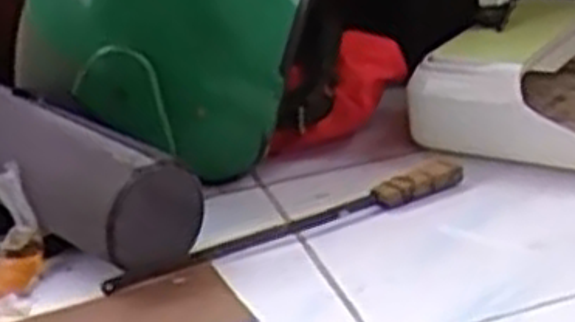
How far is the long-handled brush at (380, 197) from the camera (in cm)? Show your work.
Opposite edges: (106, 294), (460, 164)
True span parallel to the image plane ~ 30.0 cm
Span in the image = sqrt((460 - 106)**2 + (294 - 164)**2) = 377 px
Focal length ~ 1070 px
Depth = focal length * true span / span in the image = 1070 * 30.0 / 377 = 85.1 cm
